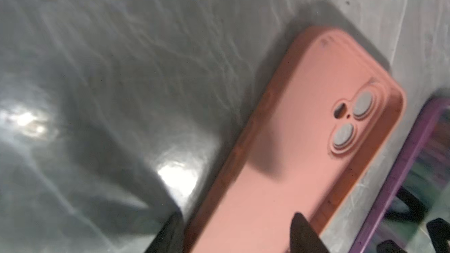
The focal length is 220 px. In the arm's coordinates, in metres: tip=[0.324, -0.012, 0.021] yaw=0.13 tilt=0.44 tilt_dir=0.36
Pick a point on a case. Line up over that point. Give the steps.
Case: pixel (277, 173)
Spot straight below the gripper: (228, 211)
Gap right in the picture ≈ 0.025 m
Gap up in the picture ≈ 0.013 m
Picture right, in the arm's axes = (cos(yaw), sin(yaw)) = (cos(0.13), sin(0.13)) = (0.992, 0.130)
Picture up, in the arm's axes = (-sin(yaw), cos(yaw)) = (-0.130, 0.992)
Move = gap right × picture right + gap up × picture up = 0.025 × (0.992, 0.130) + 0.013 × (-0.130, 0.992) = (0.023, 0.016) m
Target = tip + move = (0.324, -0.012) + (0.023, 0.016) = (0.347, 0.004) m
Length of the move = √(0.023² + 0.016²) = 0.028 m
Already lined up (within 0.02 m)? 0.028 ≥ 0.02, so no
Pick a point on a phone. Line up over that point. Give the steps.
Phone: pixel (425, 159)
Spot straight below the gripper: (228, 211)
Gap right in the picture ≈ 0.152 m
Gap up in the picture ≈ -0.016 m (measured in the arm's xy plane; from this camera angle, the point appears above the landing spot)
Picture right, in the arm's axes = (cos(yaw), sin(yaw)) = (cos(0.13), sin(0.13)) = (0.992, 0.130)
Picture up, in the arm's axes = (-sin(yaw), cos(yaw)) = (-0.130, 0.992)
Move = gap right × picture right + gap up × picture up = 0.152 × (0.992, 0.130) + (-0.016) × (-0.130, 0.992) = (0.153, 0.004) m
Target = tip + move = (0.324, -0.012) + (0.153, 0.004) = (0.477, -0.008) m
Length of the move = √(0.153² + 0.004²) = 0.153 m
Already lined up (within 0.02 m)? 0.153 ≥ 0.02, so no
